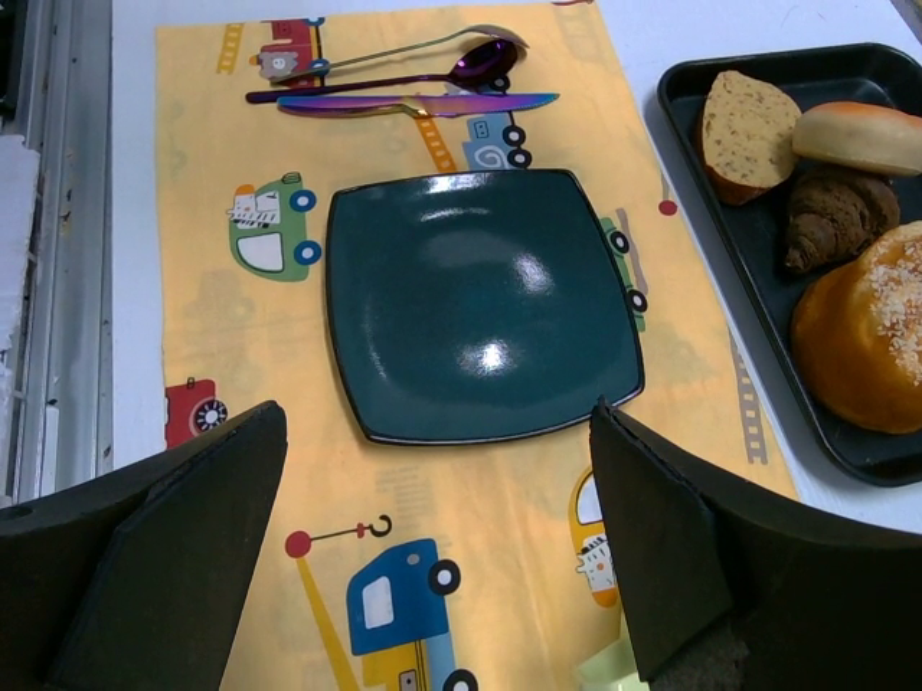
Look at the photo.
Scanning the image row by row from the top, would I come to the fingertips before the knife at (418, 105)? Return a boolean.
False
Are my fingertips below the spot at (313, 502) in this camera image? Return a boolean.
False
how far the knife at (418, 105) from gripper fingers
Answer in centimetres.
35.2
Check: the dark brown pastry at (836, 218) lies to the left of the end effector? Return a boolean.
False
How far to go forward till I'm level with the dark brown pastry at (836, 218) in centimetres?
23.3
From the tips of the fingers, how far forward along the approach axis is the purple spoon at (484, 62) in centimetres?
37.1
